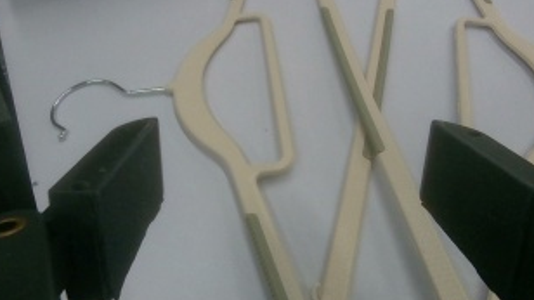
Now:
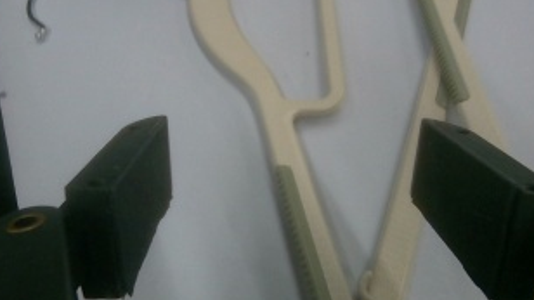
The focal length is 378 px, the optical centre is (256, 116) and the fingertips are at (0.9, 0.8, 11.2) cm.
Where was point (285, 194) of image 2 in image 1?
[253, 234]
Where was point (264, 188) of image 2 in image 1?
[238, 232]
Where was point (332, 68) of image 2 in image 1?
[283, 139]
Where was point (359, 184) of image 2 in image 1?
[309, 223]
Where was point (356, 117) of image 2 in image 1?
[304, 175]
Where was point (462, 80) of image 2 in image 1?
[378, 137]
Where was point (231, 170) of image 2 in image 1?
[212, 222]
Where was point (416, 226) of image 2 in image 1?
[354, 249]
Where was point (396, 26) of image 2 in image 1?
[330, 104]
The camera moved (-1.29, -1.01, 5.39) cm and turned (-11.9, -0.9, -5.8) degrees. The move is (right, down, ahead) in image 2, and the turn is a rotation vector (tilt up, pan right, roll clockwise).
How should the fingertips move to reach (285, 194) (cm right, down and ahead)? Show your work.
Match in image 1: (253, 234)
Lens distortion: small
With the camera's turn undone = (253, 234) rotated by (11.9, 0.9, 5.8) degrees = (251, 152)
Parallax in y = 152 - 194 = -42 px
Pixels from centre = 152 - 116 = 36 px
Depth = (focal length * move down - pixels from centre * move ahead) / parallax = (378 * (-1.01) - 36 * 5.39) / (-42) = (-381.78 - 194.04) / (-42) = -575.82 / (-42) = 13.7 cm
Right of the camera = (x - centre x) * depth / focal length = (285 - 256) * 13.7 / 378 = 1.1 cm
Down from the camera = (y - centre y) * depth / focal length = (194 - 116) * 13.7 / 378 = 2.8 cm
From the fingertips = (right, down, depth) - fingertips = (1.1, 2.8, 13.7) - (0.9, 0.8, 11.2) = (0.2, 2.0, 2.5) cm
Between the fingers? no
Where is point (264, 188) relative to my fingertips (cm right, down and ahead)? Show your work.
Match in image 1: (238, 232)
Lens distortion: small
With the camera's turn undone = (238, 232) rotated by (11.9, 0.9, 5.8) degrees = (237, 148)
Parallax in y = 148 - 188 = -40 px
Pixels from centre = 148 - 116 = 32 px
Depth = (focal length * move down - pixels from centre * move ahead) / parallax = (378 * (-1.01) - 32 * 5.39) / (-40) = (-381.78 - 172.48) / (-40) = -554.26 / (-40) = 13.9 cm
Right of the camera = (x - centre x) * depth / focal length = (264 - 256) * 13.9 / 378 = 0.3 cm
Down from the camera = (y - centre y) * depth / focal length = (188 - 116) * 13.9 / 378 = 2.6 cm
From the fingertips = (right, down, depth) - fingertips = (0.3, 2.6, 13.9) - (0.9, 0.8, 11.2) = (-0.6, 1.8, 2.7) cm
Between the fingers? no
